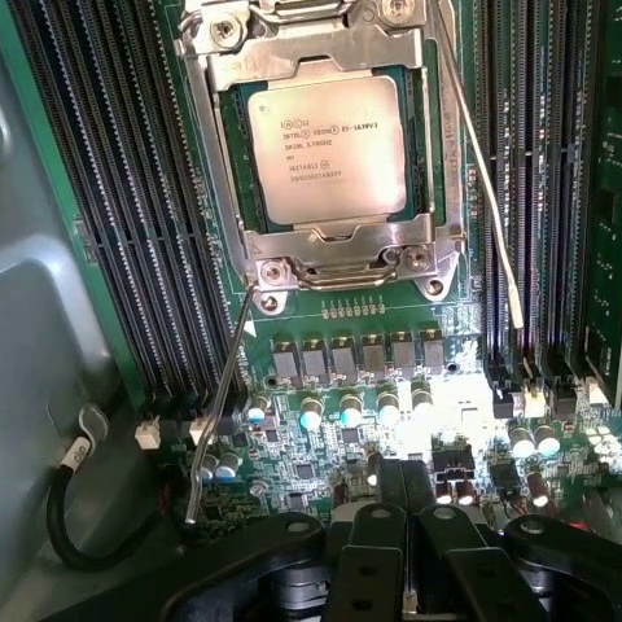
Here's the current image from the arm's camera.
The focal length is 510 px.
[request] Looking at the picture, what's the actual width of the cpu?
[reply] A grasp on the cpu requires a jaw opening of about 43 millimetres.
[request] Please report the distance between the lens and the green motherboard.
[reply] The green motherboard is at a depth of 190 millimetres.
